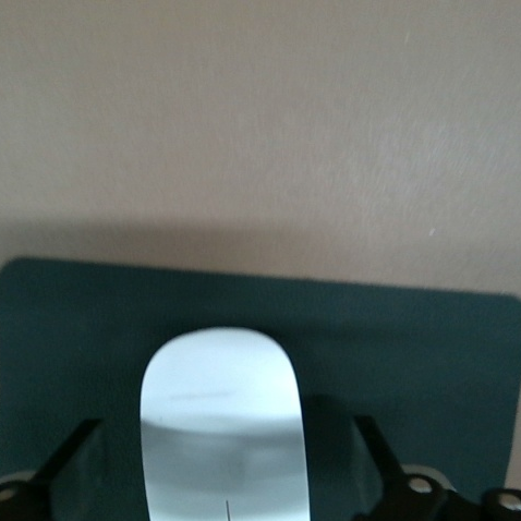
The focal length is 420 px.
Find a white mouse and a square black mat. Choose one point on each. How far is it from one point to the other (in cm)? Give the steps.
White mouse: at (221, 413), depth ~ 15.1 cm
Square black mat: at (428, 360), depth ~ 16.8 cm
Offset across the image ~ 8.3 cm
Depth offset = 16.8 - 15.1 = 1.7 cm
Total distance = sqrt(offset across the image**2 + depth offset**2) = sqrt(8.3**2 + 1.7**2) = 8.5 cm
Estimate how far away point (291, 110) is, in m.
0.15
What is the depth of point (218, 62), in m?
0.15
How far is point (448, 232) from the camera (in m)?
0.16
